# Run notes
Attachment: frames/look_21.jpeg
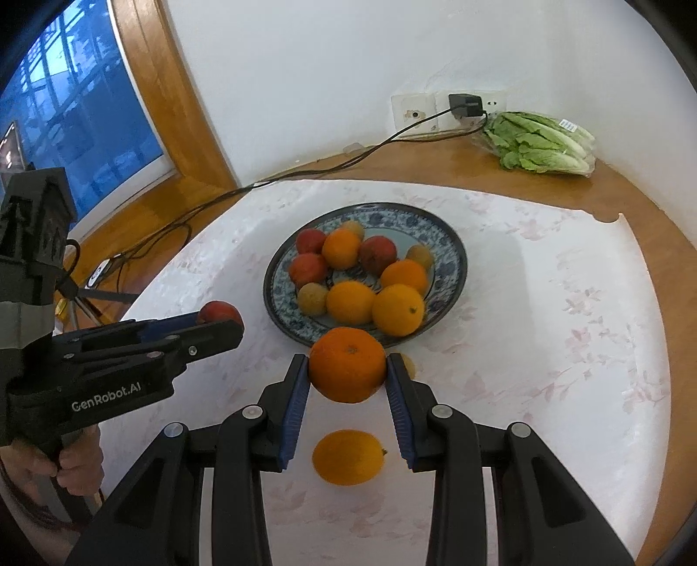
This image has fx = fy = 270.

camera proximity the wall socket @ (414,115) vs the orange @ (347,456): the orange
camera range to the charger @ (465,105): 35.3 cm
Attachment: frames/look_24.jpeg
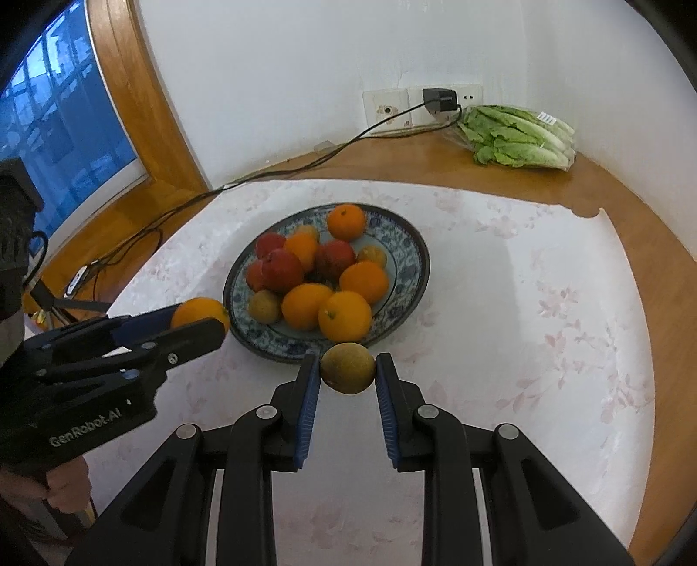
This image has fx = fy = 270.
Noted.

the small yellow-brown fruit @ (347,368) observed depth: 11.1 cm
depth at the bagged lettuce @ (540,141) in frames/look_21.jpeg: 28.6 cm
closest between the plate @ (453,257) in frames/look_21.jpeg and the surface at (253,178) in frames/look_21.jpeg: the plate @ (453,257) in frames/look_21.jpeg
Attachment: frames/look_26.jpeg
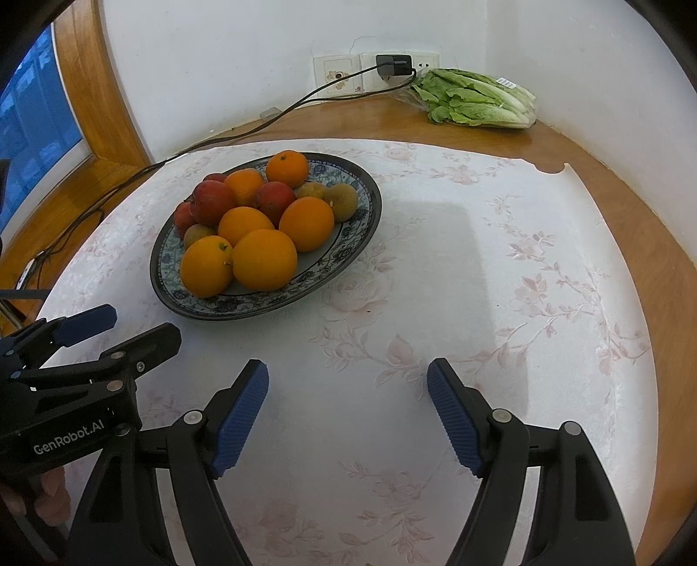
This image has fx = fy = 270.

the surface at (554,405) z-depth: 9.9 cm
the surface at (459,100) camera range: 29.7 cm
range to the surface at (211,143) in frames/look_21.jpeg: 39.5 cm
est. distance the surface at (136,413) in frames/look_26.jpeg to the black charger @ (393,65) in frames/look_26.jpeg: 53.0 cm
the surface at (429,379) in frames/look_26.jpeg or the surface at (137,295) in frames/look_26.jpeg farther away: the surface at (137,295) in frames/look_26.jpeg
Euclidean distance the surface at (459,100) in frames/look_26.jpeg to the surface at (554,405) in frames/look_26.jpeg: 40.3 cm
